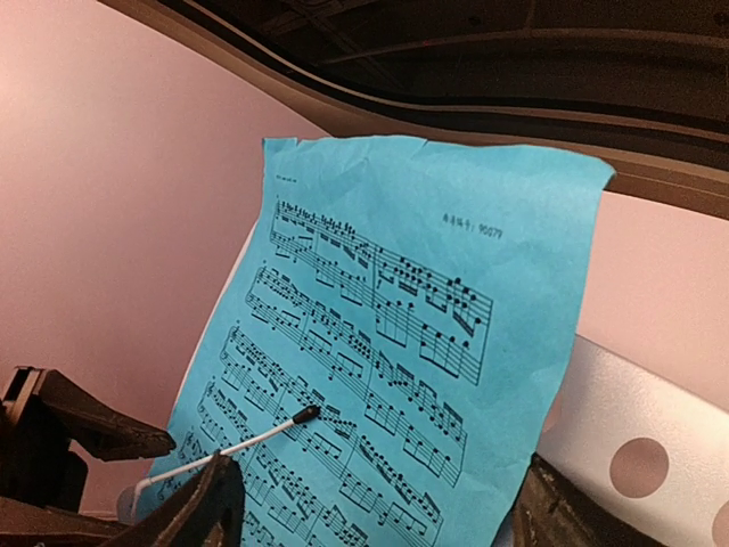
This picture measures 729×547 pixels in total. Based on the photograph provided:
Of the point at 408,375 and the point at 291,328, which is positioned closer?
the point at 408,375

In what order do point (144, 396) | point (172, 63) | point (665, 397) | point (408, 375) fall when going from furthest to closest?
point (144, 396)
point (172, 63)
point (408, 375)
point (665, 397)

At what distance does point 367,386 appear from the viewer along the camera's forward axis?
14.9 centimetres

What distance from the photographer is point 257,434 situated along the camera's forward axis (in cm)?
18.3

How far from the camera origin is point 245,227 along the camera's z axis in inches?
28.56

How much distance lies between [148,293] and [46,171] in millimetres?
285

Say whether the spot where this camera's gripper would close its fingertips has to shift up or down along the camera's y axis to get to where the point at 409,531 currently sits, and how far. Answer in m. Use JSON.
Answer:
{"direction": "down", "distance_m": 0.042}

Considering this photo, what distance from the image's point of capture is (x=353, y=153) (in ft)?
0.519

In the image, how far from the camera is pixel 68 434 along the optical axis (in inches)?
6.31

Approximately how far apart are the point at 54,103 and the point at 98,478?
0.720 m

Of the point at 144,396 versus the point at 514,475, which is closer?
the point at 514,475

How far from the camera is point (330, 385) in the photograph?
16.5cm

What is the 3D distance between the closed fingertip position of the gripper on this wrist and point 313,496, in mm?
81

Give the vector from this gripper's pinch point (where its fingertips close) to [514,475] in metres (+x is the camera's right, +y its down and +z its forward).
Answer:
(0.039, 0.004, 0.002)

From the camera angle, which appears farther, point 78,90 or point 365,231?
point 78,90

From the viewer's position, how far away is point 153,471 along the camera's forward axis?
232mm

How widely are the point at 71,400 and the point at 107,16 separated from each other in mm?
613

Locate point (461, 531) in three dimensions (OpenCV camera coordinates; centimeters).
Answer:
(3.0, 8.6, 10.5)

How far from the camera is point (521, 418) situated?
95 millimetres

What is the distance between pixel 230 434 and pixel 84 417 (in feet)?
0.270

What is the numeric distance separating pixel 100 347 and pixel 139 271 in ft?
0.527

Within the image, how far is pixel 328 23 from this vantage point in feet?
8.333

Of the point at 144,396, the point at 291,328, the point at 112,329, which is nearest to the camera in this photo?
the point at 291,328

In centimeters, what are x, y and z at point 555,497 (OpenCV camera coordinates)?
(3.9, 4.8, 6.5)

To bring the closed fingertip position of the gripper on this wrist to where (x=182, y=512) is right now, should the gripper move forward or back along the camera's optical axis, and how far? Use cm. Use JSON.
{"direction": "back", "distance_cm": 3.0}

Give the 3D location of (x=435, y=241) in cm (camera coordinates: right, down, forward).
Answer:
(2.1, -0.9, 12.0)

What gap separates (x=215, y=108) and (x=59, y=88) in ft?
0.931
